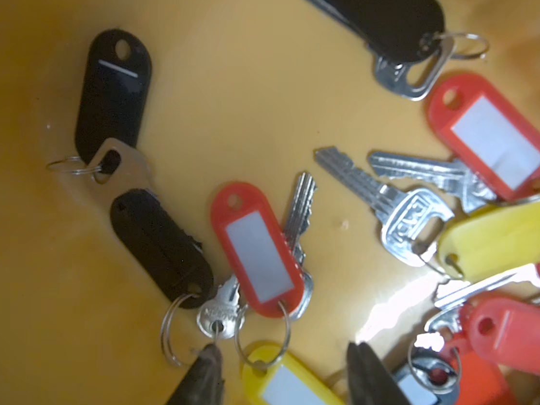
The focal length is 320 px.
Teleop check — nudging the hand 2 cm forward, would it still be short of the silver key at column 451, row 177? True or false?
True.

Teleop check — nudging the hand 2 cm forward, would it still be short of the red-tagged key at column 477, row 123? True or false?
True.

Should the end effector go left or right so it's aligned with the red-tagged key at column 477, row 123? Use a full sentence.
In this image, the red-tagged key at column 477, row 123 sits on the gripper's right.

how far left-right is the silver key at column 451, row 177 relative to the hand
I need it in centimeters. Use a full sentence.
Lining my fingers up with the silver key at column 451, row 177 takes a sideways move of 5.8 cm to the right.

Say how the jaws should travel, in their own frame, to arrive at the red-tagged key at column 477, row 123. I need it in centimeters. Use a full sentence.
The TCP reaches the red-tagged key at column 477, row 123 after a tool-frame translation of 6.3 cm to the right, 5.3 cm up and 4.0 cm forward.

